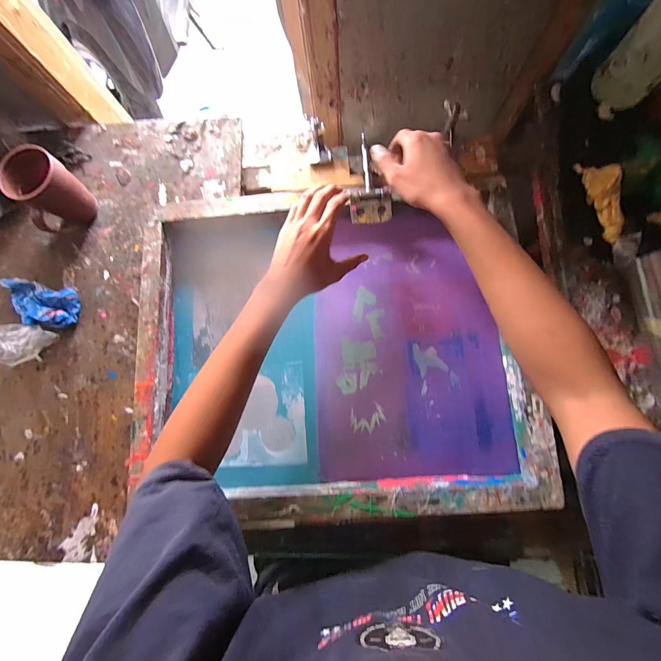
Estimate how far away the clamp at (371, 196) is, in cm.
45.7
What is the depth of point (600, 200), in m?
0.443
